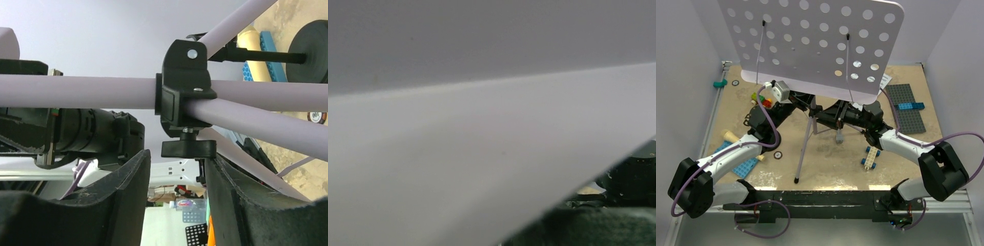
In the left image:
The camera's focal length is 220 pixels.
Would you say the clamp knob at (188,149) is less than 1.2 cm from the gripper's fingertips?
Answer: Nope
Would you say the black round-base mic stand at (315,50) is less than 20 cm from the gripper's fingertips?
Answer: Nope
Would you say the black tripod hub at (185,86) is less than 3 cm from the gripper's fingertips?
Answer: Nope
